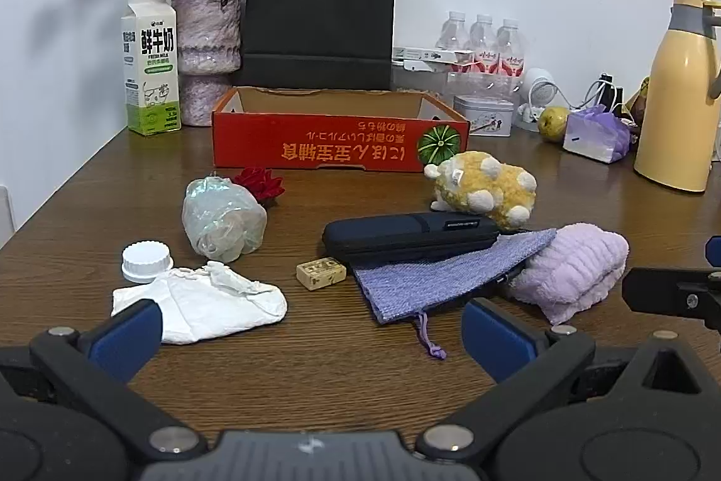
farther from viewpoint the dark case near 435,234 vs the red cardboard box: The red cardboard box.
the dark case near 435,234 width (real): 3.8 cm.
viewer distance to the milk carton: 68.5 cm.
